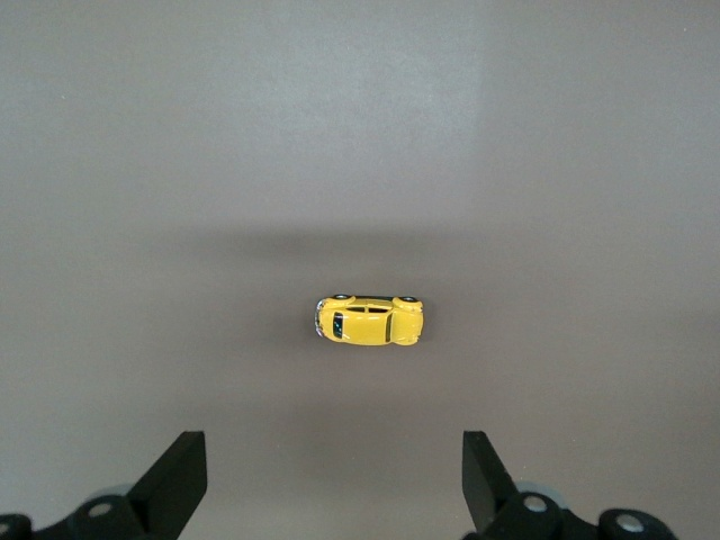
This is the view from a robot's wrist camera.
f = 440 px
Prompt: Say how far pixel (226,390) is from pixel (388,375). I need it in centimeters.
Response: They're about 17.7 cm apart.

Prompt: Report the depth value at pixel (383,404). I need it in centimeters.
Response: The depth is 48.2 cm.

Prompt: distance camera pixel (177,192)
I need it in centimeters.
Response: Approximately 41.9 cm.

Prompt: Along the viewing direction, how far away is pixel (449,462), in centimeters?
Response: 50.3 cm or so.

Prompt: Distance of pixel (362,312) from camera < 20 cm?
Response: no

